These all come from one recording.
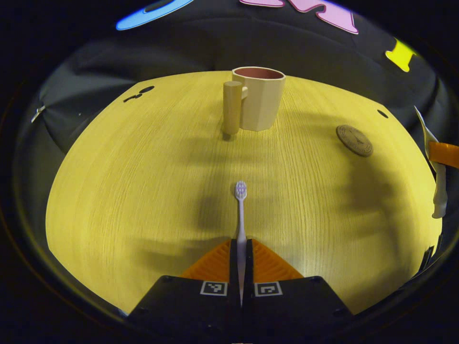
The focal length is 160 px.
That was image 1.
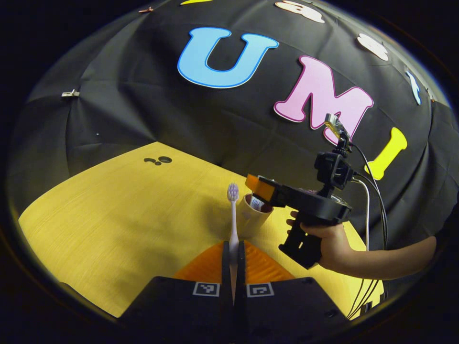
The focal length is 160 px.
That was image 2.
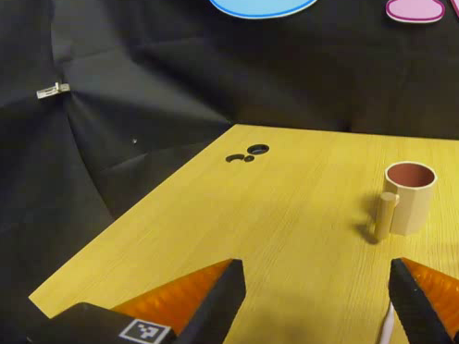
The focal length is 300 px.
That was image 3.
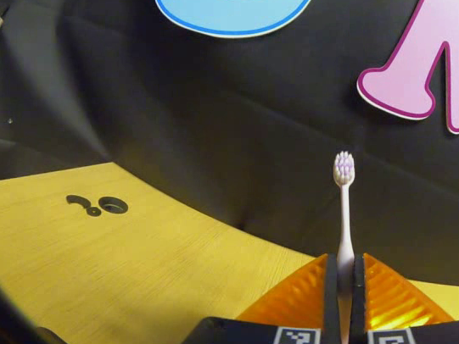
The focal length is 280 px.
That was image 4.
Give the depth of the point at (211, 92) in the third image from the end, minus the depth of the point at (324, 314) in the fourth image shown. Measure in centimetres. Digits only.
38.1

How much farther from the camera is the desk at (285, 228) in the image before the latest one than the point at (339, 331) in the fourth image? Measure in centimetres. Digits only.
38.5

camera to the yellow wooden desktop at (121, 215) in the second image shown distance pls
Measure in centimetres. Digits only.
25.6

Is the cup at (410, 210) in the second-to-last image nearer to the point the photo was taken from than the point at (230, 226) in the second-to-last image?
yes

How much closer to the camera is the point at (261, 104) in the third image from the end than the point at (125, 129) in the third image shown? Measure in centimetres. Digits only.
32.9

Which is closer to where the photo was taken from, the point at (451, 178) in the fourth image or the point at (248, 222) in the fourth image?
point at (451, 178) in the fourth image

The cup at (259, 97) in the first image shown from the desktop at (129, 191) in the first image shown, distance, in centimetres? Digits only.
22.6

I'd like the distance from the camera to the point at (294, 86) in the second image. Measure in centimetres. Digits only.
39.9

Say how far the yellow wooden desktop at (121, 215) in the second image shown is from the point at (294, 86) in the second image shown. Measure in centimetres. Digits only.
63.1

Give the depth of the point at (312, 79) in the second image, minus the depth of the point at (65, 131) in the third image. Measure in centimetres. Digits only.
-33.6

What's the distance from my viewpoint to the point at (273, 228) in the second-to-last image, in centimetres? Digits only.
46.3

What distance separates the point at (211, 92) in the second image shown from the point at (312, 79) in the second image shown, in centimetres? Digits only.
35.1

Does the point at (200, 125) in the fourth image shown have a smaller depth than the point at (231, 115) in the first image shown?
no

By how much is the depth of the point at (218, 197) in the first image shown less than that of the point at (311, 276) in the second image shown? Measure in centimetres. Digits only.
8.1

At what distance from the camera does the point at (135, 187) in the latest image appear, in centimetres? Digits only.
54.1

